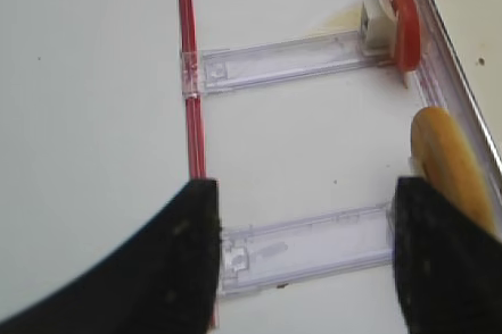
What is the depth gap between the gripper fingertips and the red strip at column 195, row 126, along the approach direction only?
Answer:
Close to 24.7 cm.
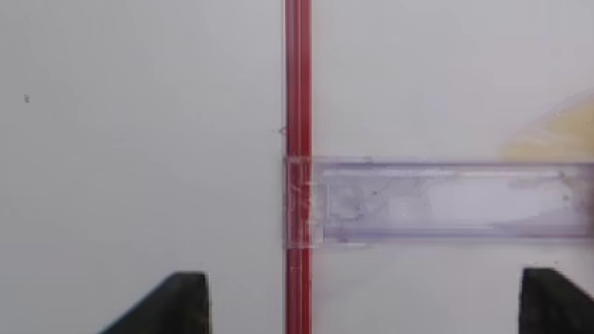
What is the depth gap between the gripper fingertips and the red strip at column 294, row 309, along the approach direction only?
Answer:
Close to 15.4 cm.
